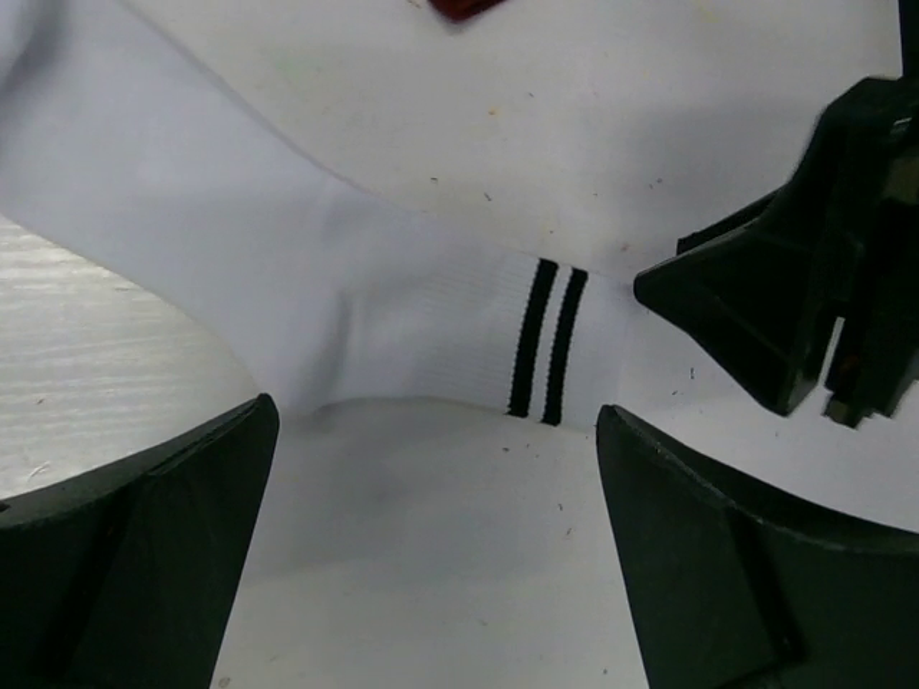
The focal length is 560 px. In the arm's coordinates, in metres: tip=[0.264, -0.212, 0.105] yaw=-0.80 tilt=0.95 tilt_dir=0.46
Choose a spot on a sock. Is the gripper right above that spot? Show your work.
Sock: at (339, 293)
Where the gripper would land: (356, 391)
Gap right in the picture ~ -0.008 m
Gap up in the picture ~ 0.041 m
Picture right, in the arm's axes = (cos(yaw), sin(yaw)) = (cos(-0.80), sin(-0.80)) = (0.697, -0.717)
Picture up, in the arm's axes = (-sin(yaw), cos(yaw)) = (0.717, 0.697)
Move = gap right * picture right + gap up * picture up = -0.008 * (0.697, -0.717) + 0.041 * (0.717, 0.697) = (0.024, 0.034) m
Goal = tip + move = (0.264, -0.212) + (0.024, 0.034) = (0.288, -0.178) m
Distance to move = sqrt(0.024**2 + 0.034**2) = 0.042 m
Lined up (within 0.02 m)? 0.042 >= 0.02, so no
